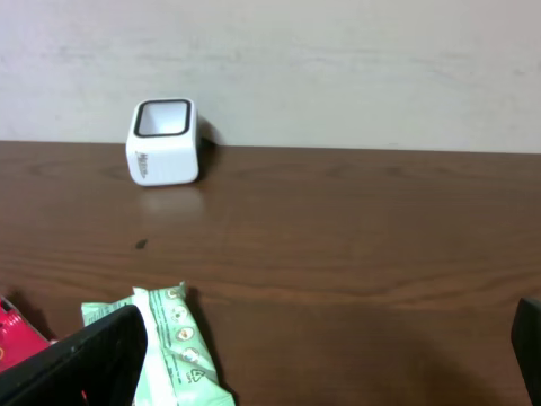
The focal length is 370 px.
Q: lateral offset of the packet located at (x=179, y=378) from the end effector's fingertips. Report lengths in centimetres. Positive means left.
9.2
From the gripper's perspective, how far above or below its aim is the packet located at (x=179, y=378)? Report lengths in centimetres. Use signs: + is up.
-12.9
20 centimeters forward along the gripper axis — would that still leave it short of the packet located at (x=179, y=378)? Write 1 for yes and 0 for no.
0
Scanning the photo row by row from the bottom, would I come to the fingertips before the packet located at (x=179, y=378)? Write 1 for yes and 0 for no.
0
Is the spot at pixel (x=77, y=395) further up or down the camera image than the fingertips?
down
